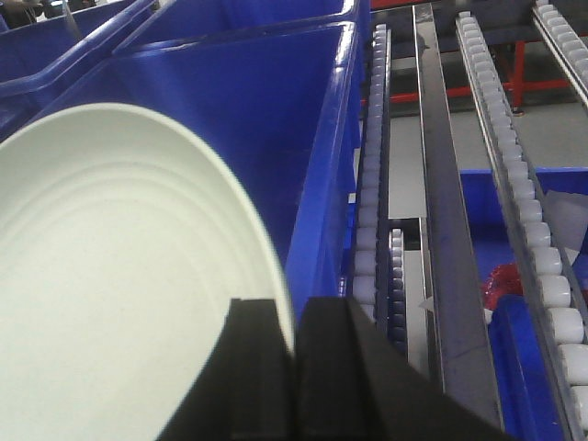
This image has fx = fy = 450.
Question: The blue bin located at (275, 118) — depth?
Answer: 25.4 inches.

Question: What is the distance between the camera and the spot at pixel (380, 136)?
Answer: 26.3 inches.

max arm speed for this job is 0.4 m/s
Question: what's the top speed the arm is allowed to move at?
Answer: 0.4 m/s

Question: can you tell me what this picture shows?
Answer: a large pale round object fills the lower left up close, with blue bins and metal rails lined with small white rollers behind it.

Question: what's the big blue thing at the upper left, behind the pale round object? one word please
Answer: bin

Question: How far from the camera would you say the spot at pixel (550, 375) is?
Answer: 14.2 inches.

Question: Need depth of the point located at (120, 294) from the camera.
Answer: 7.4 inches.

